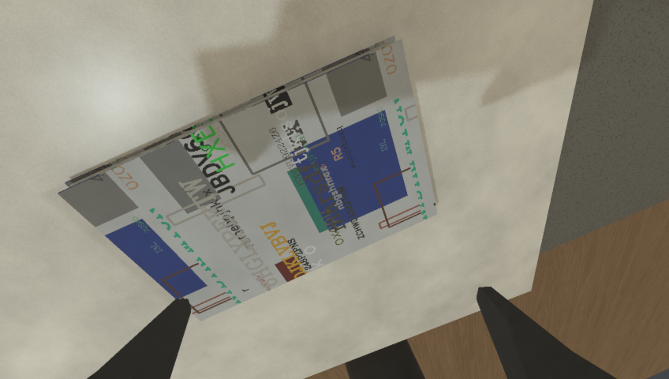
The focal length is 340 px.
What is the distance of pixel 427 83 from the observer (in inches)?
7.26

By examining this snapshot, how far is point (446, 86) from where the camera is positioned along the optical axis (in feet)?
0.618

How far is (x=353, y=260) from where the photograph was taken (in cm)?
24.7

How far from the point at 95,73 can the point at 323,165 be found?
4.24 inches

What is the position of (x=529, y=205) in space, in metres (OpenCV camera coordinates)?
(0.150, 0.012, 0.264)

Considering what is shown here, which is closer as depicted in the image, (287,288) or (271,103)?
(271,103)

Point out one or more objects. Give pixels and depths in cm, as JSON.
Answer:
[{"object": "book", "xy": [270, 184], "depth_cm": 18.3}]

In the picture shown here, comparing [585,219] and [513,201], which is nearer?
[513,201]

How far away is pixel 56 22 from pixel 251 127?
8.1 cm

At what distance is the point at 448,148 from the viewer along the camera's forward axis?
0.213 metres

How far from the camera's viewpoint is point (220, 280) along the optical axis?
212mm

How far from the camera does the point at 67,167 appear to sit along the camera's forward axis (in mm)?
161

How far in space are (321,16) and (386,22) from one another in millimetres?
31

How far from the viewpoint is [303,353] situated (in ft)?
0.972

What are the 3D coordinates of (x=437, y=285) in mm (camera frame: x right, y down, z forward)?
(87, 81, 292)

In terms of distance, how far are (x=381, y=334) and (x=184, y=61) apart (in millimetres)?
269

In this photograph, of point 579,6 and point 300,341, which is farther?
point 300,341

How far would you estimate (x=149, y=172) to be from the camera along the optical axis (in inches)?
6.38
